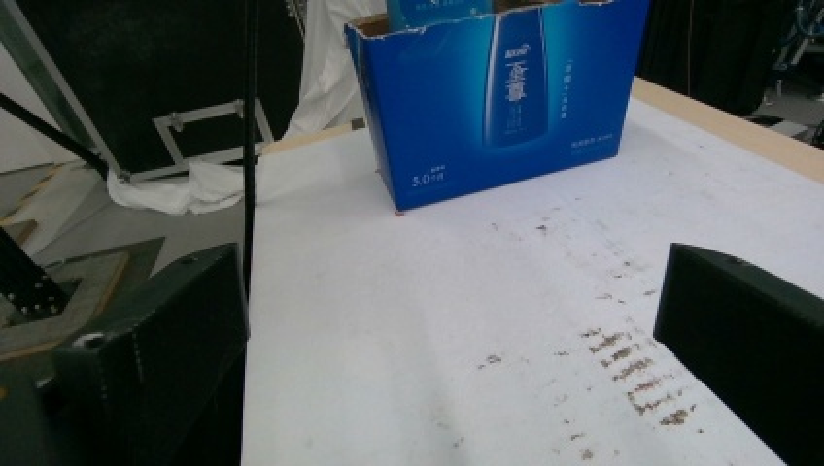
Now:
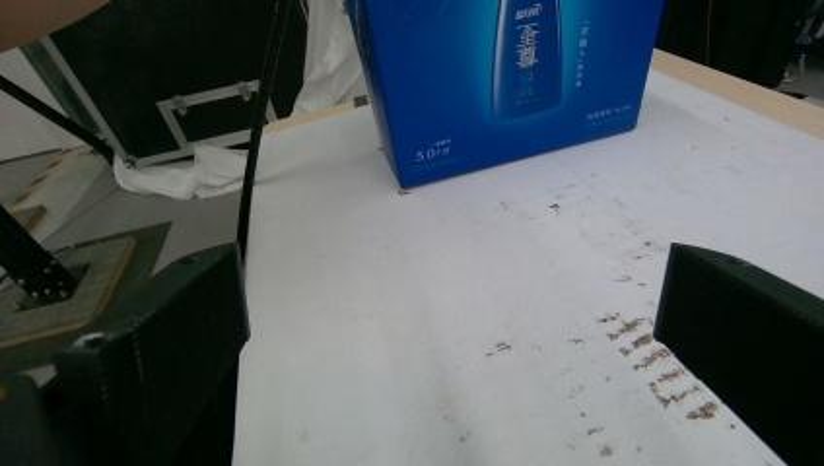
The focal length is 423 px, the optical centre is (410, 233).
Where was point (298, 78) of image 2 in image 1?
[294, 97]
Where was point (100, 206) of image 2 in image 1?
[92, 221]
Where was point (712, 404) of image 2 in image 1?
[682, 412]
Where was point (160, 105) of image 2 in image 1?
[156, 122]
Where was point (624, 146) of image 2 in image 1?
[606, 172]
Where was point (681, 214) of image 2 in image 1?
[657, 236]
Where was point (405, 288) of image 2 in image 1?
[402, 304]
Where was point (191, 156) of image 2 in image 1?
[186, 172]
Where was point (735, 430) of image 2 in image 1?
[702, 434]
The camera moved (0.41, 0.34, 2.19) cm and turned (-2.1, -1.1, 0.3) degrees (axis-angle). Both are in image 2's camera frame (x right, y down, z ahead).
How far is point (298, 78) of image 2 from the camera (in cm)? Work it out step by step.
Same point in image 1: (294, 97)
Lens distortion: small
With the camera's turn undone = (294, 97) rotated by (2.1, 1.1, -0.3) degrees = (301, 81)
Disparity in x = 301 - 298 = 3 px, too small to triangulate
Estimated depth ≈ 177.8 cm
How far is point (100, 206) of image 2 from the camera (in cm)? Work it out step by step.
Same point in image 1: (92, 221)
Lens distortion: small
With the camera's turn undone = (92, 221) rotated by (2.1, 1.1, -0.3) degrees = (104, 207)
Disparity in x = 104 - 100 = 4 px, too small to triangulate
Estimated depth ≈ 184.4 cm
